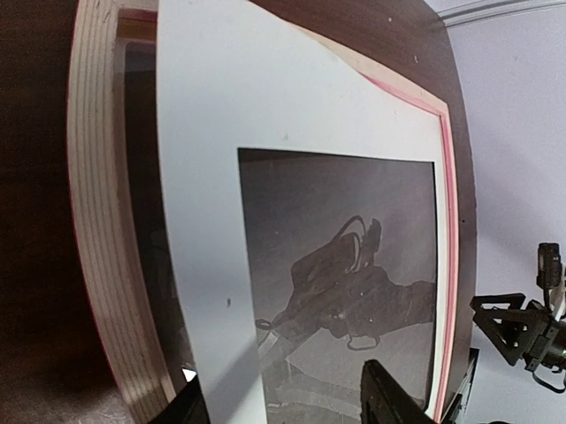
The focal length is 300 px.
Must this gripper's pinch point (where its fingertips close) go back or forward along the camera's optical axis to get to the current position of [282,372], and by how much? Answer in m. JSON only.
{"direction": "forward", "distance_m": 0.050}

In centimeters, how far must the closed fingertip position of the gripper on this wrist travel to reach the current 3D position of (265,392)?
5.6

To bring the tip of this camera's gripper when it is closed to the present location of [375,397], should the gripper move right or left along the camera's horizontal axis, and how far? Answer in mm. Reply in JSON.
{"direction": "right", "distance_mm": 24}

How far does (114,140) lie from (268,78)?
0.079 meters

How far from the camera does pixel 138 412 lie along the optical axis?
7.6 centimetres

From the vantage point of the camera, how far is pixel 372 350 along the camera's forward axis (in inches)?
8.13

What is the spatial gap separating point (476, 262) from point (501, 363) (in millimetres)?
289

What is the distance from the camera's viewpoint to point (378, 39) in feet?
0.710

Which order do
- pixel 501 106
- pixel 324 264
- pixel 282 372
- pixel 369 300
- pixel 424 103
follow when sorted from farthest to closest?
pixel 501 106
pixel 424 103
pixel 369 300
pixel 324 264
pixel 282 372

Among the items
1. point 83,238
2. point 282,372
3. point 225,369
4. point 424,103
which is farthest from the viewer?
point 424,103

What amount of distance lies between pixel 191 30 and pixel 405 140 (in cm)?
19.0

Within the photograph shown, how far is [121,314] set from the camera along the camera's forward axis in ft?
0.247

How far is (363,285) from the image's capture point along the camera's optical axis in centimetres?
19.2

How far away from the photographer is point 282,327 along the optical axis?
0.142m

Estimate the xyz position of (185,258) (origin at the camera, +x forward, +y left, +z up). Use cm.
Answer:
(10.0, 3.7, -1.3)

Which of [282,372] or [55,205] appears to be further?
[282,372]

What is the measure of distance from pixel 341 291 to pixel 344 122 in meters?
0.102

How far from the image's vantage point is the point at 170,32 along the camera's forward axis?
0.086 metres

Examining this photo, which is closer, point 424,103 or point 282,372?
point 282,372

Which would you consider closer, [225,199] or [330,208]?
[225,199]

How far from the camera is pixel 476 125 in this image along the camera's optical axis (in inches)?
18.27

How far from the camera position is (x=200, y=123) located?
103 millimetres

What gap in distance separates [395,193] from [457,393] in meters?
0.520

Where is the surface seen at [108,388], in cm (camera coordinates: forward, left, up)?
(8.4, 6.7, -6.2)

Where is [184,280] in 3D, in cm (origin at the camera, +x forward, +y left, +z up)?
(9.8, 3.7, -2.1)

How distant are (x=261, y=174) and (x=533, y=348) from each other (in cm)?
34.6

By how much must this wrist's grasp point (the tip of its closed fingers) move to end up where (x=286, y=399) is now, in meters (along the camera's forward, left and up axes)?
(0.052, 0.003, -0.046)
